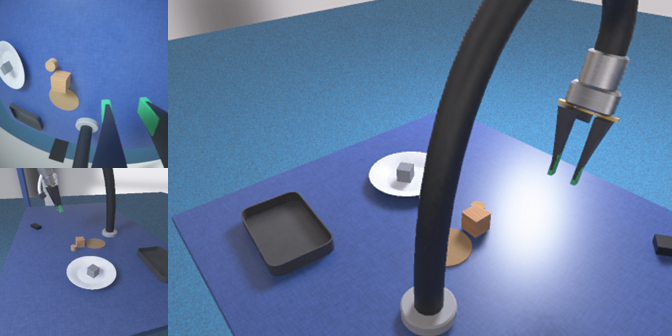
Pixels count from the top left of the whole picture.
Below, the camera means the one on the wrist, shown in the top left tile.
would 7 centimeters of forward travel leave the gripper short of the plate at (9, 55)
Yes
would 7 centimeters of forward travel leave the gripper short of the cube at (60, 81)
Yes
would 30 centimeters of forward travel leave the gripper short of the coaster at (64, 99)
No
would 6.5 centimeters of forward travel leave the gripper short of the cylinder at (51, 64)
Yes
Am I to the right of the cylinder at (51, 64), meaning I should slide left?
Yes
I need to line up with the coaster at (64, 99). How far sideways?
Left by 134 millimeters
